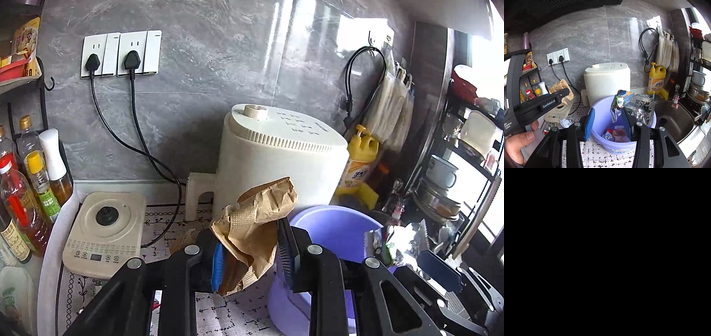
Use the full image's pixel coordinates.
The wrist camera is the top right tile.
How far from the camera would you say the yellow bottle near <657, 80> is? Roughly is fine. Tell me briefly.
Its depth is about 48 cm.

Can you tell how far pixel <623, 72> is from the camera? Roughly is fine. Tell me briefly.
The camera is 28 cm from pixel <623, 72>.

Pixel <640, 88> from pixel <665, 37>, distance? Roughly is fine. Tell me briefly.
Around 44 cm.

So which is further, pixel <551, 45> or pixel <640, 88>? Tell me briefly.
Pixel <640, 88> sits farther back.

